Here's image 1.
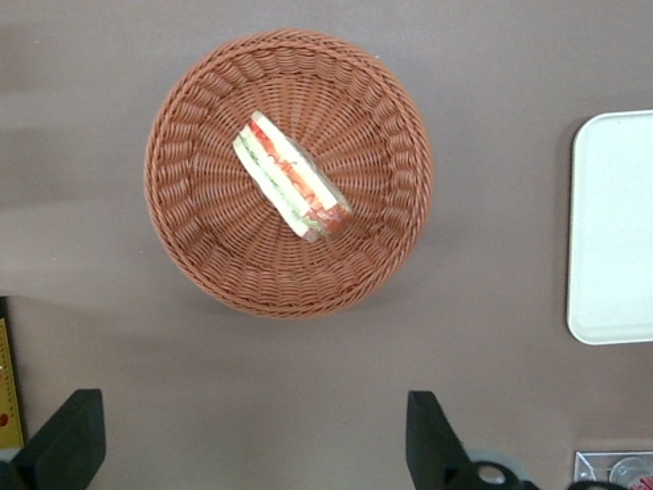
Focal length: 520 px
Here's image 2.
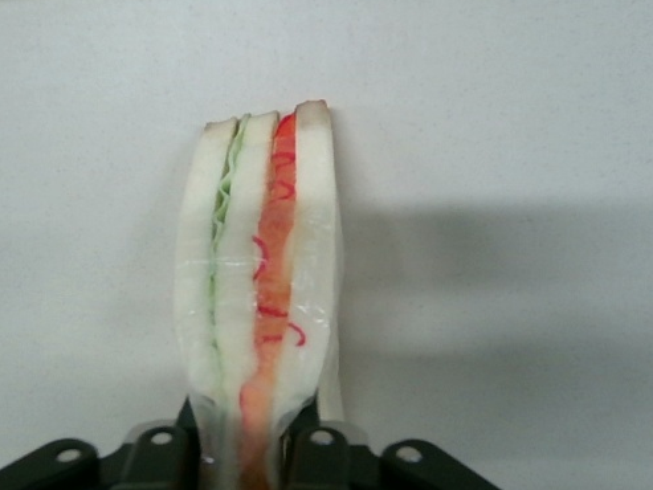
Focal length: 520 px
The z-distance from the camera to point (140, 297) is 208 mm.
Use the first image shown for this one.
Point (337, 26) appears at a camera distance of 538 mm.
